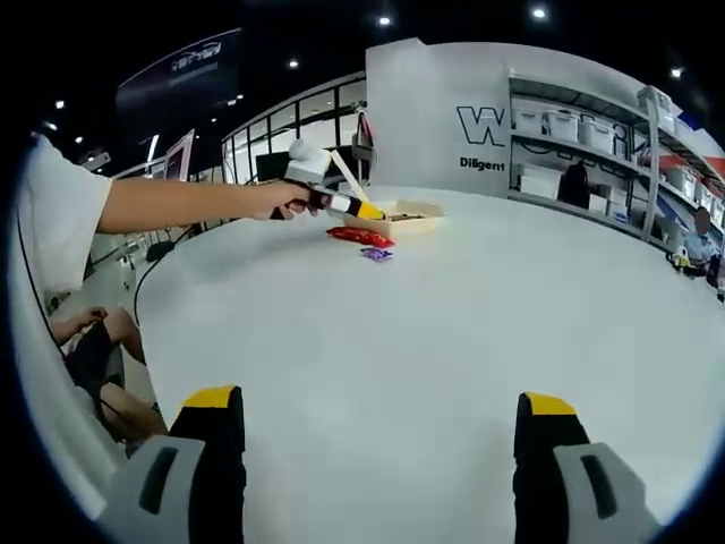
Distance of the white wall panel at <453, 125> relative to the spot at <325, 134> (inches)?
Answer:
Around 86.7 inches.
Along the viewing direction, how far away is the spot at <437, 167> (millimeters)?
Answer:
Around 2455 millimeters.
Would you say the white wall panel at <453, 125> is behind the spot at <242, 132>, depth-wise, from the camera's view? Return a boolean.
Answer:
false
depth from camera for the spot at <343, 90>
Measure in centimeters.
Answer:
Approximately 283.3 centimeters.
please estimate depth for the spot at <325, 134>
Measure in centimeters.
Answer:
Close to 333.7 centimeters.
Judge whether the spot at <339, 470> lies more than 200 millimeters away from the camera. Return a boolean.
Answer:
false
